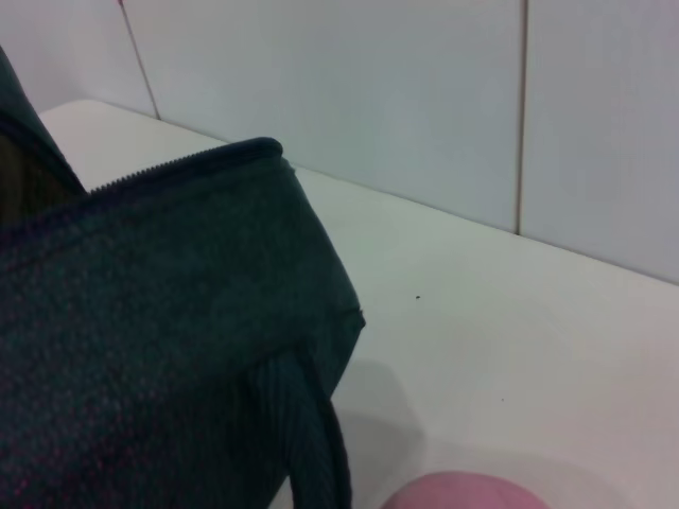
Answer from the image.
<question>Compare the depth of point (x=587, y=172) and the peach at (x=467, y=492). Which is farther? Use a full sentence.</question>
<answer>Between point (x=587, y=172) and the peach at (x=467, y=492), the object deeper in the scene is point (x=587, y=172).</answer>
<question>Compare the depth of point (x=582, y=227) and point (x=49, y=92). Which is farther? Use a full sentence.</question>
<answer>Between point (x=582, y=227) and point (x=49, y=92), the object deeper in the scene is point (x=49, y=92).</answer>
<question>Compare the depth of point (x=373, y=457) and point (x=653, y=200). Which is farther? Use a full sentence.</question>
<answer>Between point (x=373, y=457) and point (x=653, y=200), the object deeper in the scene is point (x=653, y=200).</answer>
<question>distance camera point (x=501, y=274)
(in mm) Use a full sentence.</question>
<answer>Judging by eye, point (x=501, y=274) is 356 mm from the camera.</answer>
